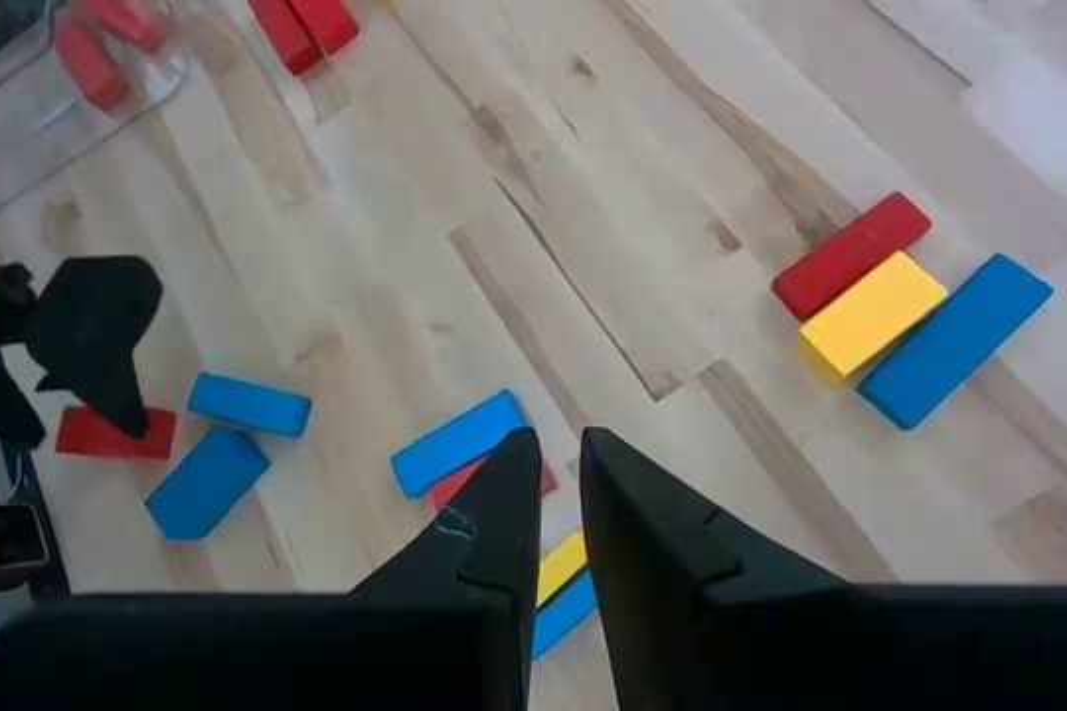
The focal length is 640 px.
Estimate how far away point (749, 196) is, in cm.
35.1
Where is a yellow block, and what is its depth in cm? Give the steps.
Location: (898, 293)
Endpoints: (812, 362), (925, 271)
Size in pixels = √((925 - 812)² + (362 - 271)²) = 145 px
Physical size ≈ 6.4 cm
Distance = focal length · physical size / size in pixels = 640 · 6.4 / 145 = 28.2 cm
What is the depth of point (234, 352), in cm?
41.1
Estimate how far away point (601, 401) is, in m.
0.34
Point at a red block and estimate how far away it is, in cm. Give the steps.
Location: (890, 228)
Endpoints: (784, 303), (917, 207)
Size in pixels = √((917 - 784)² + (303 - 207)²) = 164 px
Physical size ≈ 7.9 cm
Distance = focal length · physical size / size in pixels = 640 · 7.9 / 164 = 30.8 cm
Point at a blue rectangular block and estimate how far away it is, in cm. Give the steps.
Location: (467, 437)
Endpoints: (397, 481), (519, 407)
Size in pixels = √((519 - 397)² + (481 - 407)²) = 143 px
Physical size ≈ 7.7 cm
Distance = focal length · physical size / size in pixels = 640 · 7.7 / 143 = 34.5 cm
